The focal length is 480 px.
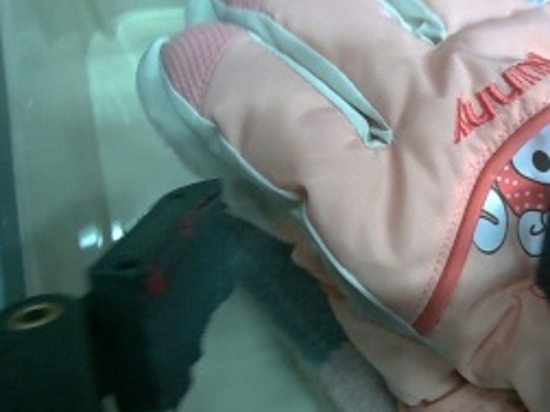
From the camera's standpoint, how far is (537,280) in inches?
3.18

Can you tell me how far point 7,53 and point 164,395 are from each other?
3.69 inches

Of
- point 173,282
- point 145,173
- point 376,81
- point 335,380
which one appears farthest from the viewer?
point 145,173

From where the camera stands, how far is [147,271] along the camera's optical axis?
2.70 inches

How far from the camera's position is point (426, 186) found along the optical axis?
8.9 cm

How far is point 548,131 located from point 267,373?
0.126 metres

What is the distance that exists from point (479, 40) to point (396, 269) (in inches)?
2.02

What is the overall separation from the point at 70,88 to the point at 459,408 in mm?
173

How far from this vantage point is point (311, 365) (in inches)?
6.59

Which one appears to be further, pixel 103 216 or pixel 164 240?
pixel 103 216

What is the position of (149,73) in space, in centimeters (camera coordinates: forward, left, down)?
(10.4, 2.6, -2.8)

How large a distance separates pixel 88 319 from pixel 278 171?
46 mm

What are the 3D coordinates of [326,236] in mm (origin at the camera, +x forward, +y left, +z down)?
(93, -10, 6)

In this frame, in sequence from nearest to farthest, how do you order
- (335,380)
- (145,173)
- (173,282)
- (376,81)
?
(173,282), (376,81), (335,380), (145,173)

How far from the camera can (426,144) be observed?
9.0cm

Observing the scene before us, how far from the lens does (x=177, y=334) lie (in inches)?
2.99

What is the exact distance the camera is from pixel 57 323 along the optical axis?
0.065m

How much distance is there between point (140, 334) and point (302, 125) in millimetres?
51

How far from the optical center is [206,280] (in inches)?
3.47

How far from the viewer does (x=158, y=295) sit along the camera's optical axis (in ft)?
0.232

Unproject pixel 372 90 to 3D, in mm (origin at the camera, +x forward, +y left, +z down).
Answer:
(97, -20, -24)

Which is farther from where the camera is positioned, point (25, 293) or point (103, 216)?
point (103, 216)

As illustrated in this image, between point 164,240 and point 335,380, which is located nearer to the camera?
point 164,240
